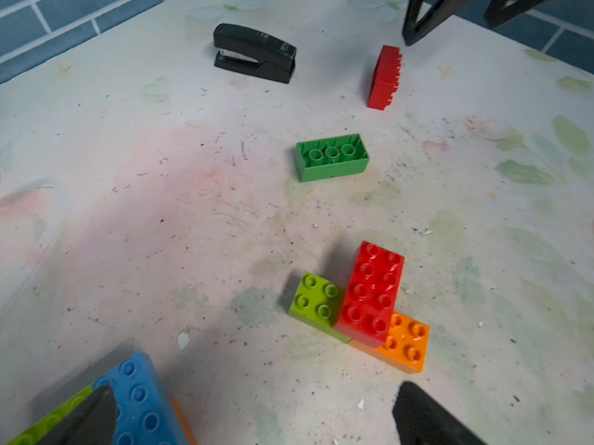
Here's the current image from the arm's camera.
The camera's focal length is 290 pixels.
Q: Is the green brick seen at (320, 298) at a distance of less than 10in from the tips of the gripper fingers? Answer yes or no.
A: yes
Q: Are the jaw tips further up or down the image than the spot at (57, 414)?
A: up
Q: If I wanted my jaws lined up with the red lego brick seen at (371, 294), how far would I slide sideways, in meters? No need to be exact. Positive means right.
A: 0.08
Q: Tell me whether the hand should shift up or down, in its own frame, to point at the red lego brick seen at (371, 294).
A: down
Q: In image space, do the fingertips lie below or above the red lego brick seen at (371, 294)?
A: below
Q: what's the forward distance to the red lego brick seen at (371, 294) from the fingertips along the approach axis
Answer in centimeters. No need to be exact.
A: 9
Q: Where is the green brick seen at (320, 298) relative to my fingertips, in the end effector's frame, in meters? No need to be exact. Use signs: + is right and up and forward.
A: (0.05, -0.05, 0.11)
